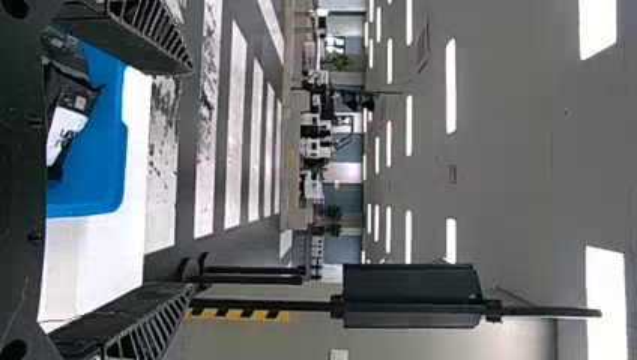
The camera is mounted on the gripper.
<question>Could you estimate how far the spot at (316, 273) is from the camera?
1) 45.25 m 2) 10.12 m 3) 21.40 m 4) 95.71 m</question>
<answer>2</answer>
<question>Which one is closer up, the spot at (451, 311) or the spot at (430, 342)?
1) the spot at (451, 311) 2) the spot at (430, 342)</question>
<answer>1</answer>
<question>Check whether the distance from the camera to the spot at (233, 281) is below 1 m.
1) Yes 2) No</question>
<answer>2</answer>
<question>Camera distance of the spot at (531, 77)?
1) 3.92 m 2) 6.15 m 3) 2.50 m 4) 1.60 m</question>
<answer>3</answer>
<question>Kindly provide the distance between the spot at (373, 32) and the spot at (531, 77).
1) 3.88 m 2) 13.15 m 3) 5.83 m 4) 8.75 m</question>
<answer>4</answer>
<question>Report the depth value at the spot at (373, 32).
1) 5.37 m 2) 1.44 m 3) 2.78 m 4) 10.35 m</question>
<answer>4</answer>
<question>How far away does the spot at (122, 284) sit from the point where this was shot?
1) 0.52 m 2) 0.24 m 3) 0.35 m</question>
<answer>1</answer>
